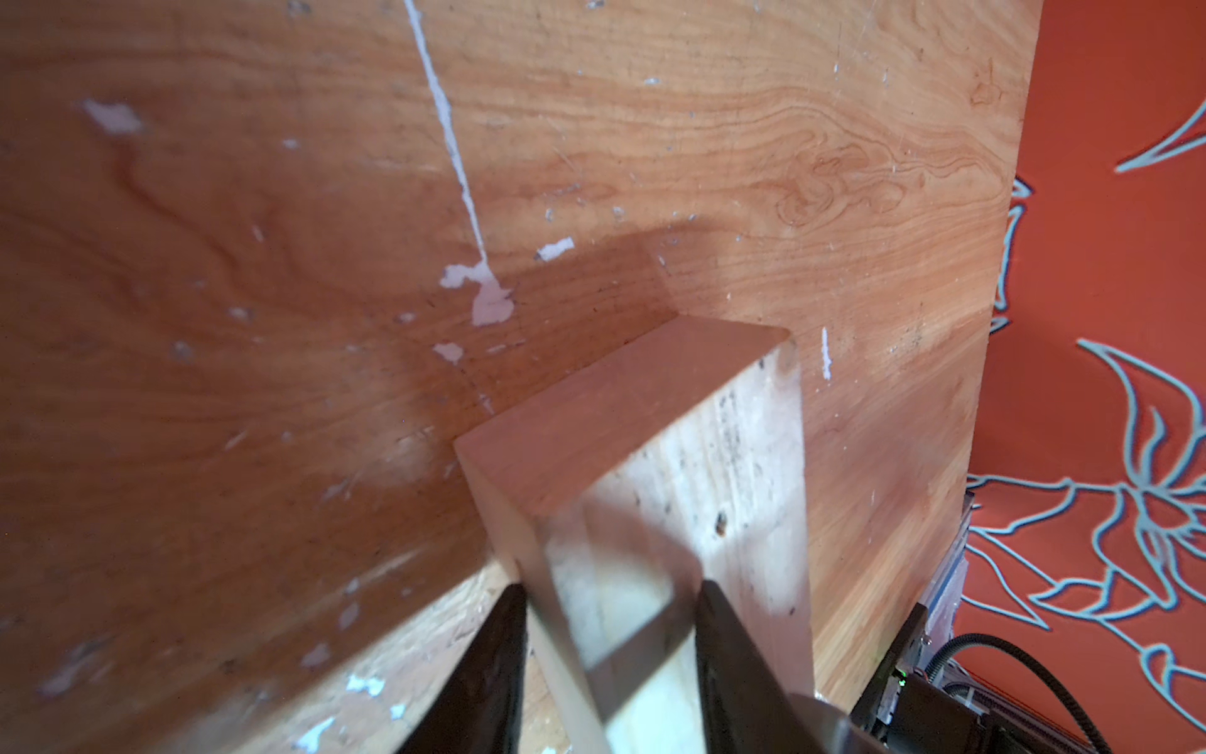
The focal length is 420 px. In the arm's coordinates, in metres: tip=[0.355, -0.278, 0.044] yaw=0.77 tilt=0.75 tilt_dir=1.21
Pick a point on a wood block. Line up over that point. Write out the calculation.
Wood block: pixel (634, 477)
Going straight down, the gripper lands at: (610, 603)
Offset right in the picture ≈ -0.005 m, ignoring height (the point only appears right of the landing spot because of the viewpoint)
Offset up in the picture ≈ 0.035 m
Picture right, in the arm's axes = (cos(yaw), sin(yaw)) = (cos(0.77), sin(0.77)) = (0.718, 0.696)
Picture up, in the arm's axes = (-sin(yaw), cos(yaw)) = (-0.696, 0.718)
Move = offset right · picture right + offset up · picture up = -0.005 · (0.718, 0.696) + 0.035 · (-0.696, 0.718) = (-0.028, 0.022) m
Goal = tip + move = (0.355, -0.278) + (-0.028, 0.022) = (0.327, -0.256) m
Distance to move = √((-0.028)² + 0.022²) = 0.036 m
Lined up already (within 0.02 m)? 0.036 ≥ 0.02, so no
